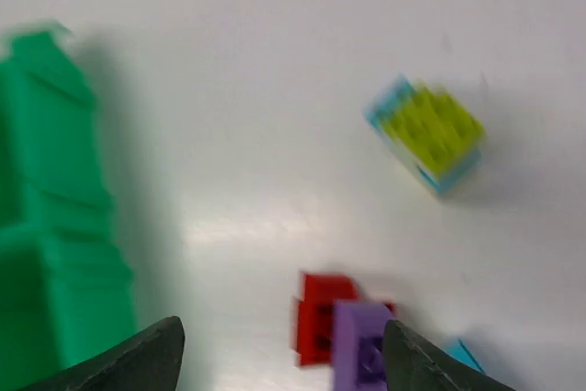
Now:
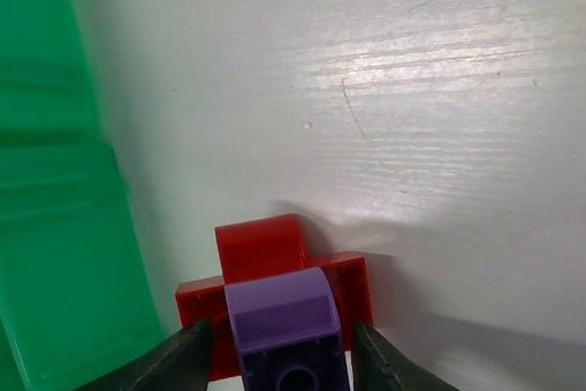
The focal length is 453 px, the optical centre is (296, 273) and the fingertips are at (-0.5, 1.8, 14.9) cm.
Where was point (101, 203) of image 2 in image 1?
[116, 283]
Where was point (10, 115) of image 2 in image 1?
[73, 220]
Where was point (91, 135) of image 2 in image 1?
[107, 238]
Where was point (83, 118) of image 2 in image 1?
[103, 227]
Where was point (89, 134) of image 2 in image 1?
[106, 237]
